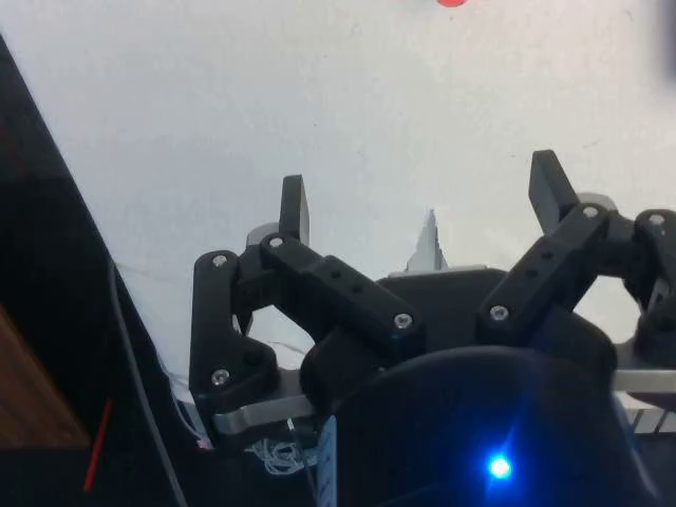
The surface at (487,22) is 0.0 cm above the table.
